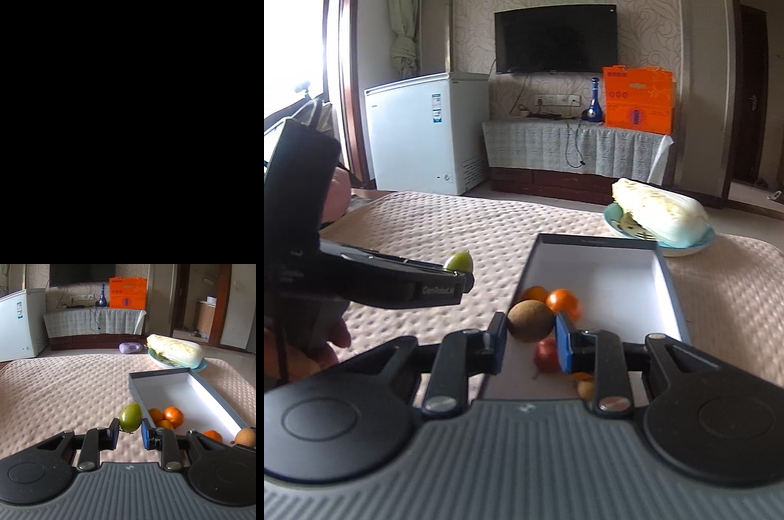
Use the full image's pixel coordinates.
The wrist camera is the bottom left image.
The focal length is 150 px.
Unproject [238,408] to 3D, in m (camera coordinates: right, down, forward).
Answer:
(0.288, 0.047, 0.302)

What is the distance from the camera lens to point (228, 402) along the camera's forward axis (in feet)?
1.062

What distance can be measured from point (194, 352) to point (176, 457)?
40.8 cm

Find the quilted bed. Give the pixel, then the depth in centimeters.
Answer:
(52, 392), 33.0 centimeters

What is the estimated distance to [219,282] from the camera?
1.618 m

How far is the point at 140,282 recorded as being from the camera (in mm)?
1243

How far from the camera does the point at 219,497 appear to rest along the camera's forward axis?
0.036 meters

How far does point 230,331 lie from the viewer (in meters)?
2.051

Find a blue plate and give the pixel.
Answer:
(163, 360)

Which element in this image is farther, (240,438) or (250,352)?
(250,352)

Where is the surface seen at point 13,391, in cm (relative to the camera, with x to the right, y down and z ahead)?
(-31.7, 0.3, 31.5)

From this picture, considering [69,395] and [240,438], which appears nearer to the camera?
[240,438]

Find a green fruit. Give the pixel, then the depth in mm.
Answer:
[131,417], 147 mm

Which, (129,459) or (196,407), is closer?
(129,459)

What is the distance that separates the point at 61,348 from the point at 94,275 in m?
1.079

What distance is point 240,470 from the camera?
4.6 centimetres

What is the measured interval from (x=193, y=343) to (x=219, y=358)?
6.494 feet

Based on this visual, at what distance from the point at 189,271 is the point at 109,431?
12.327 ft

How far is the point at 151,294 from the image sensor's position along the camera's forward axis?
1.686m

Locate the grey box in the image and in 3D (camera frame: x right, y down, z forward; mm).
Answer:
(217, 397), at (197, 15, 281)

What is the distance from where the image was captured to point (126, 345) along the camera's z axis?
1.625 m
